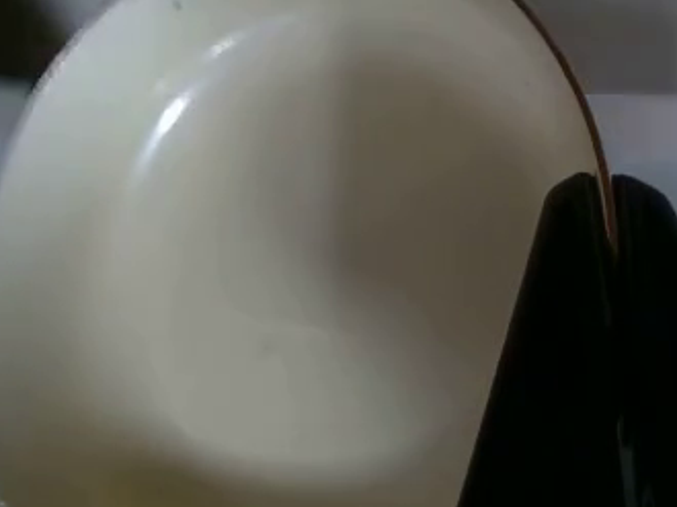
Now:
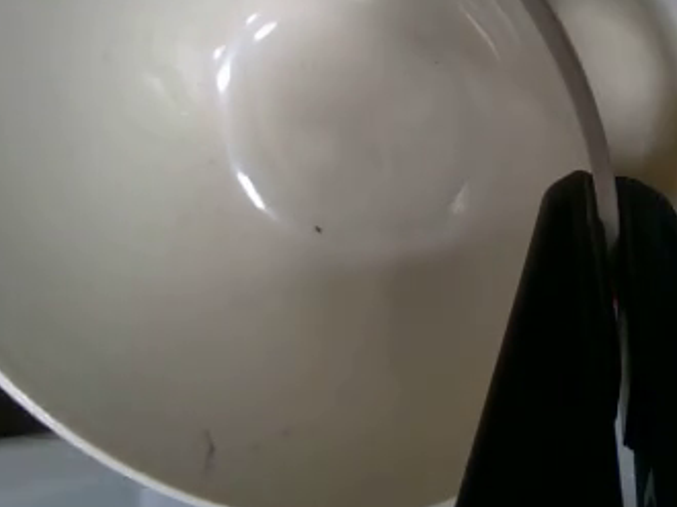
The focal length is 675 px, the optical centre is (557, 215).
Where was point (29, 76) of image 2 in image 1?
out of view
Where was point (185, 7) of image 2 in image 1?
out of view
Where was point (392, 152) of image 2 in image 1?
out of view
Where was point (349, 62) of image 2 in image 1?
out of view
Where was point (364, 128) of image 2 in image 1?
out of view
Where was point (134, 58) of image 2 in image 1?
out of view
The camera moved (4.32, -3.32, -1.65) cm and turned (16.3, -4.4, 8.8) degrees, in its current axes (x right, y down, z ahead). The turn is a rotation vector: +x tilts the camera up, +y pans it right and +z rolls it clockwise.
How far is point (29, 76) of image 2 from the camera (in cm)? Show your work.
In image 1: out of view, so can't triangulate
Estimated depth ≈ 15.1 cm
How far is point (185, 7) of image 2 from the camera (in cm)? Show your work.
In image 1: out of view, so can't triangulate
Estimated depth ≈ 15.7 cm
